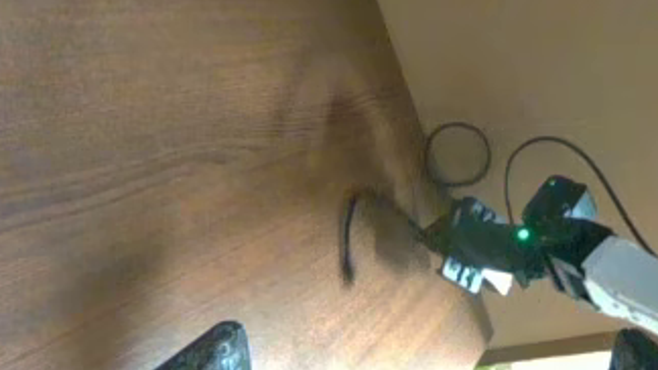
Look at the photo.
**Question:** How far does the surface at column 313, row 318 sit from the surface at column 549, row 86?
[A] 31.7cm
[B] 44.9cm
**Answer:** [B]

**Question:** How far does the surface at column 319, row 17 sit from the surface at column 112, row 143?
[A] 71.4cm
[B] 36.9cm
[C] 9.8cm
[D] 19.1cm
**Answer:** [B]

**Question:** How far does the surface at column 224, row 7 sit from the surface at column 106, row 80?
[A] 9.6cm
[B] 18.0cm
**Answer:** [B]

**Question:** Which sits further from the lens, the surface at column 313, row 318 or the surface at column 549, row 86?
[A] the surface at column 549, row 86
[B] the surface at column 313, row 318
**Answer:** [A]

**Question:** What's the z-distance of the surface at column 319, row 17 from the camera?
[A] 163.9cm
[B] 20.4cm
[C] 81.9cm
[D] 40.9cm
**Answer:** [C]

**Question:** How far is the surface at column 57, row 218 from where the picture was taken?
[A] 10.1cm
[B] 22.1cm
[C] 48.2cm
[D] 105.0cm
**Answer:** [C]

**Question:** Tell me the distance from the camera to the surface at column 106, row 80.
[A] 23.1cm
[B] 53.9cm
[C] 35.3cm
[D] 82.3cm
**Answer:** [B]

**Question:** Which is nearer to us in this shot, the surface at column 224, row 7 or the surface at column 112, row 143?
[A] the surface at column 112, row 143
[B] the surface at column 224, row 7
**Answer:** [A]

